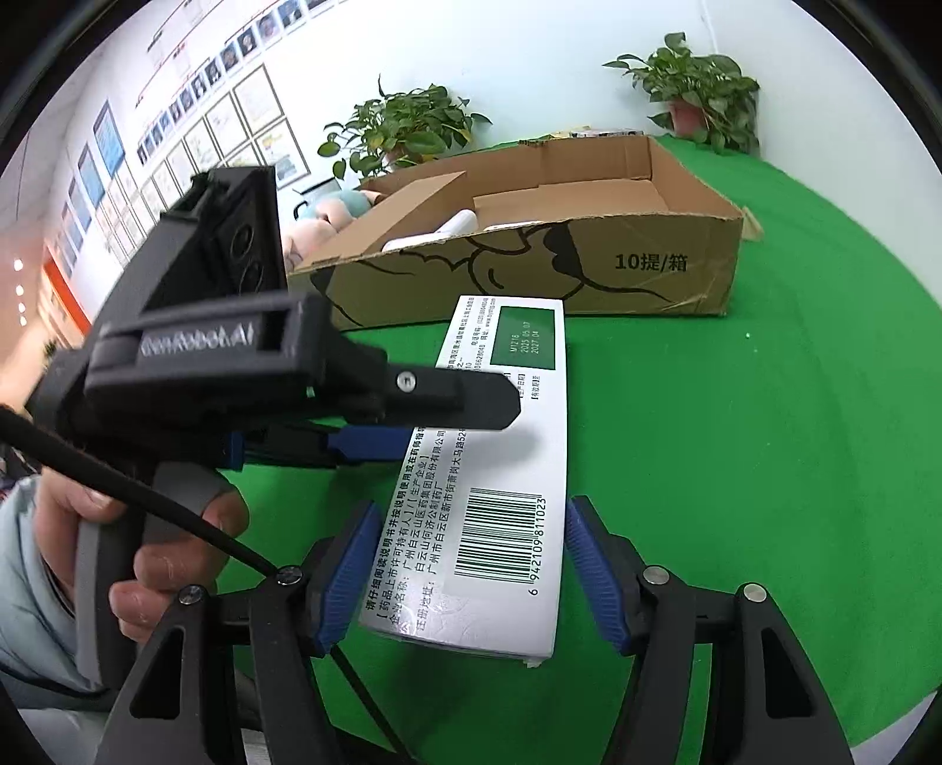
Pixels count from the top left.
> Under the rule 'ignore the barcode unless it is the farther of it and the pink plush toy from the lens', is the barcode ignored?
yes
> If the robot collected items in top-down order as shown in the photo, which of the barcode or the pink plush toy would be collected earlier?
the pink plush toy
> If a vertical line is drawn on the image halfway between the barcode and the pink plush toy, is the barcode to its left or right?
right
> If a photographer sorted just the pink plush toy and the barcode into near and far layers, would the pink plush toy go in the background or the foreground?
the background
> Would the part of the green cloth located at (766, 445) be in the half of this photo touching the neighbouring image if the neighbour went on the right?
yes
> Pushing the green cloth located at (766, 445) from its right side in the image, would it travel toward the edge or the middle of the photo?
the middle
